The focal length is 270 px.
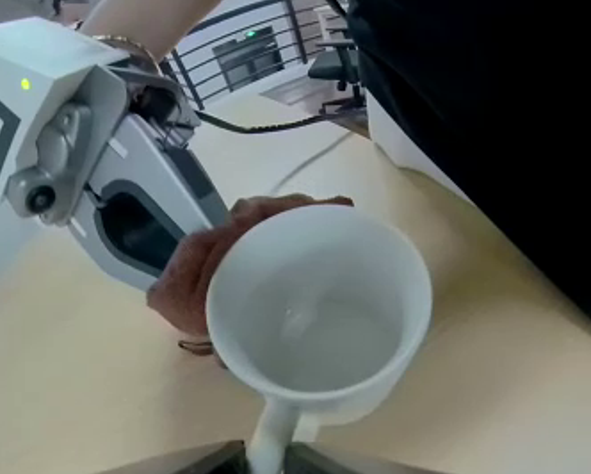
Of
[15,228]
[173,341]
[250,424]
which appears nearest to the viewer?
[250,424]

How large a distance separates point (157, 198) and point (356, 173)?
22.5cm

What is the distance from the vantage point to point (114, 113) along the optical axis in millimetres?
118

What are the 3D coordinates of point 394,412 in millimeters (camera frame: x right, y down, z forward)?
(66, 106, 143)

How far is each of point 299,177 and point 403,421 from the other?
26.7 cm

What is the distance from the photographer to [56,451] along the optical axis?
0.138 m

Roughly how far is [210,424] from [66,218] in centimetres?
17.5

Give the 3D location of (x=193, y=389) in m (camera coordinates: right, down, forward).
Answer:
(-0.075, 0.111, 0.167)

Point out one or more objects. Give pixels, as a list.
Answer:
- white mug (324, 310)

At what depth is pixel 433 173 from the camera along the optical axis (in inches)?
10.90

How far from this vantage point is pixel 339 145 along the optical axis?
1.141ft

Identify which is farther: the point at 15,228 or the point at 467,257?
the point at 15,228

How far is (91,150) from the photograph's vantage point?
0.407 ft

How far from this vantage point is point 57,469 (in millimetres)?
126

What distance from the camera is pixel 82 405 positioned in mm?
170

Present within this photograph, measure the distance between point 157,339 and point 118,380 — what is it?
5.5 centimetres

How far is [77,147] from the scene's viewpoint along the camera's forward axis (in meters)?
0.118
